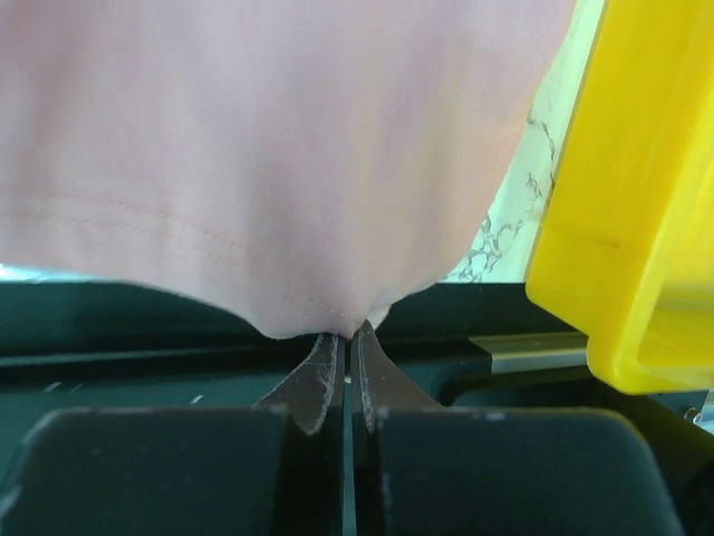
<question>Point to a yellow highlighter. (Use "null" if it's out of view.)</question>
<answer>null</answer>
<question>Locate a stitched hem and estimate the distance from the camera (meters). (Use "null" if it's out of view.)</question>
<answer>(x=223, y=269), 0.14 metres</answer>
